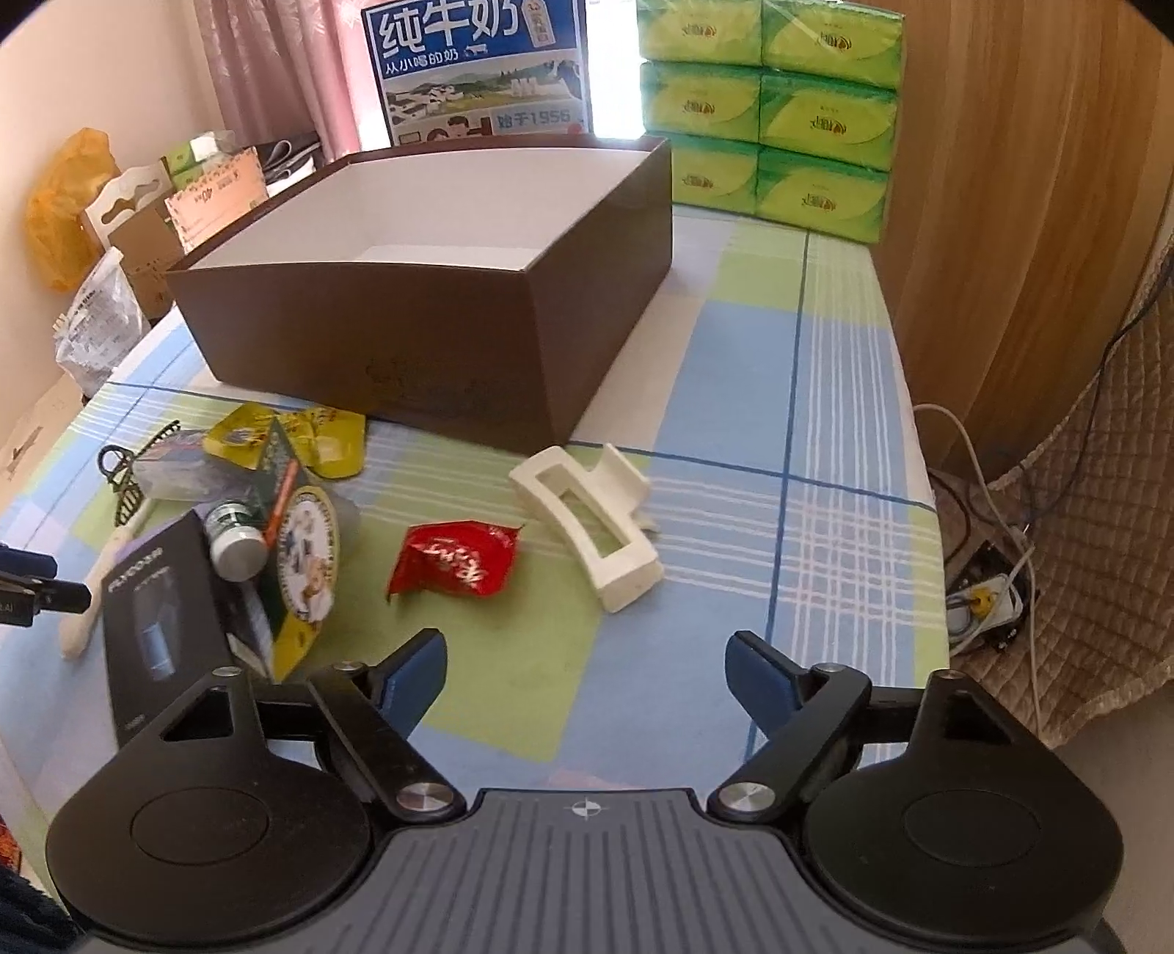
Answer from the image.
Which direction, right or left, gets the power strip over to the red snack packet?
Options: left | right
left

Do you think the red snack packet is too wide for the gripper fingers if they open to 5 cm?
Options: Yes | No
No

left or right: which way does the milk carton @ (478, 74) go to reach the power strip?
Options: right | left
right

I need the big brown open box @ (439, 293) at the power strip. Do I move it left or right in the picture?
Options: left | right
right

